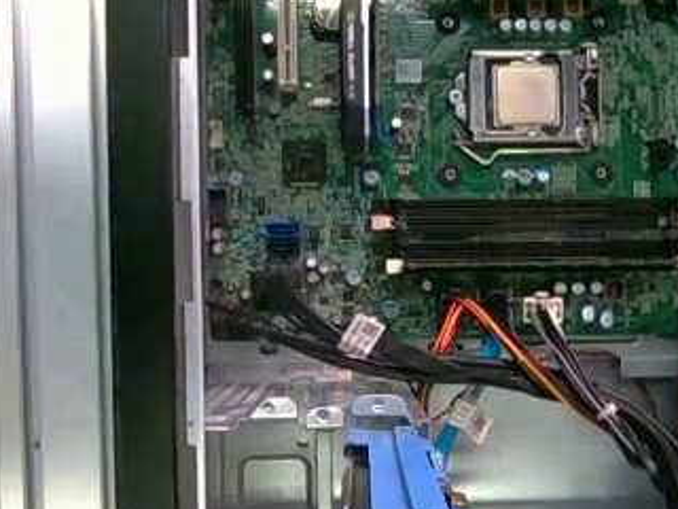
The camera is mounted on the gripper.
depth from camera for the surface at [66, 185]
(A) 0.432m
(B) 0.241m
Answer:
A
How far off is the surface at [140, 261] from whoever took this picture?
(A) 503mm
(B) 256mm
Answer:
B
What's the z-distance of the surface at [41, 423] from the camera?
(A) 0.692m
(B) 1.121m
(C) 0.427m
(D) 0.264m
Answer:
C
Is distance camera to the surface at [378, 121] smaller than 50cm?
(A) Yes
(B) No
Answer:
A
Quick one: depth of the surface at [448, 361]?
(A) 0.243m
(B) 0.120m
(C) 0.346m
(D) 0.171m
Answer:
C
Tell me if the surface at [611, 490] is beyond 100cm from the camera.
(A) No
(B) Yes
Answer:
A
